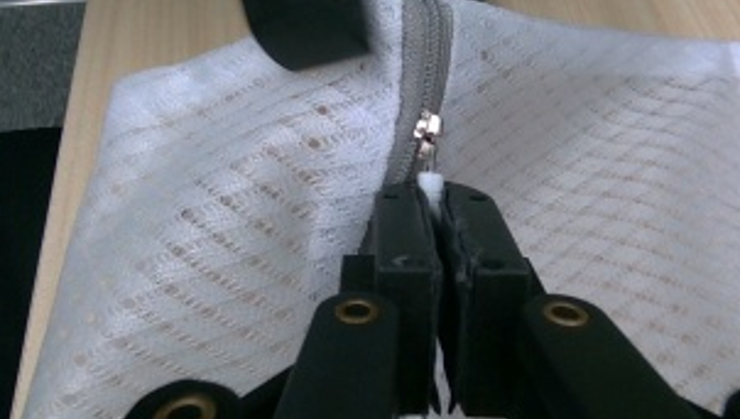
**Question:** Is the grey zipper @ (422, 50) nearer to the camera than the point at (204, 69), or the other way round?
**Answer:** grey zipper @ (422, 50)

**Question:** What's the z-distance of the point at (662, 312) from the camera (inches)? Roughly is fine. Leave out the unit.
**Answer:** 5

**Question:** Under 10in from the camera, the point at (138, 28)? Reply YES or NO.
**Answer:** YES

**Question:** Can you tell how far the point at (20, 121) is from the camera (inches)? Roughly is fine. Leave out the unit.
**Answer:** 36

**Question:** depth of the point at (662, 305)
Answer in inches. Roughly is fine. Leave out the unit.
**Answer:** 5

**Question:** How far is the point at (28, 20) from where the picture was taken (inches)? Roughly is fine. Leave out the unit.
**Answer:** 40

